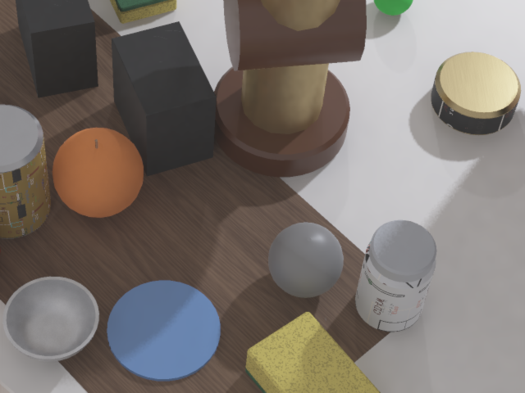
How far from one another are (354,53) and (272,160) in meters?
0.143

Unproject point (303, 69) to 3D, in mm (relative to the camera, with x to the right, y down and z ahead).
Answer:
(37, -113, 1207)

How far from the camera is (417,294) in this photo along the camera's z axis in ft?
3.783

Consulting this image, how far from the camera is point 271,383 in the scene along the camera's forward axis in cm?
113.1

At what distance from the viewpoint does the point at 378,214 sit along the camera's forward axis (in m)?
1.277

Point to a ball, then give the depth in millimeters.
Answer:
(305,259), 1169 millimeters

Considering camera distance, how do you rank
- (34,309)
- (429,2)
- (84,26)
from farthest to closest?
(429,2)
(84,26)
(34,309)

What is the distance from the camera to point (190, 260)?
48.58 inches

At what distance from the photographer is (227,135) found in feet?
4.195

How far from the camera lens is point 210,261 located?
4.051 ft

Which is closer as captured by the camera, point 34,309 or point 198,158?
point 34,309

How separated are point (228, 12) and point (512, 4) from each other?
38.2cm

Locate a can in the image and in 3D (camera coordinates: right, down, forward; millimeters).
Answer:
(475, 93), at (207, -100, 1324)

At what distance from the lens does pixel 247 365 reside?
3.804 ft

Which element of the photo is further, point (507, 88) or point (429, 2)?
point (429, 2)

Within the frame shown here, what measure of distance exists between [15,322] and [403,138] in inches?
16.48

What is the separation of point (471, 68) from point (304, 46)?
247 mm

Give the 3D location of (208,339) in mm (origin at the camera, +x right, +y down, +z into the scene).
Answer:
(-47, 125, 1184)

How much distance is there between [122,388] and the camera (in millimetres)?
1156
